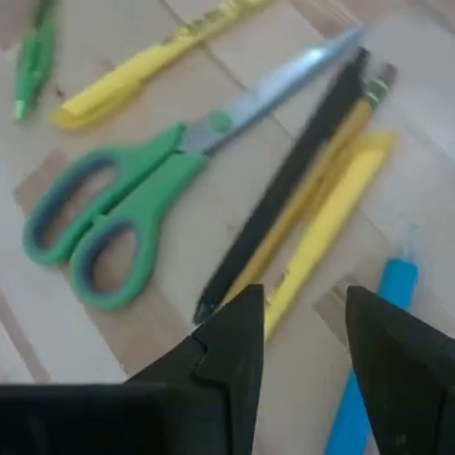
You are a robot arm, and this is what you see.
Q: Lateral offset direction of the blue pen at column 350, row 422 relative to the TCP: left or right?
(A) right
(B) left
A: (A) right
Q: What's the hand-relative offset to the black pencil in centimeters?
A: 0.2 cm to the left, then 1.2 cm up, then 8.9 cm forward
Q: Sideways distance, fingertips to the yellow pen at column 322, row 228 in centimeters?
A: 1.3 cm to the right
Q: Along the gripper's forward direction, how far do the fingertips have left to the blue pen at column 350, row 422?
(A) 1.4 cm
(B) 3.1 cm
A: (B) 3.1 cm
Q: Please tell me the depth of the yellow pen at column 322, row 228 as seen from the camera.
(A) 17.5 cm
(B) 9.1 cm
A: (A) 17.5 cm
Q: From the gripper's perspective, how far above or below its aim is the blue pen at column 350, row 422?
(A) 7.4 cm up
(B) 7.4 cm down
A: (B) 7.4 cm down
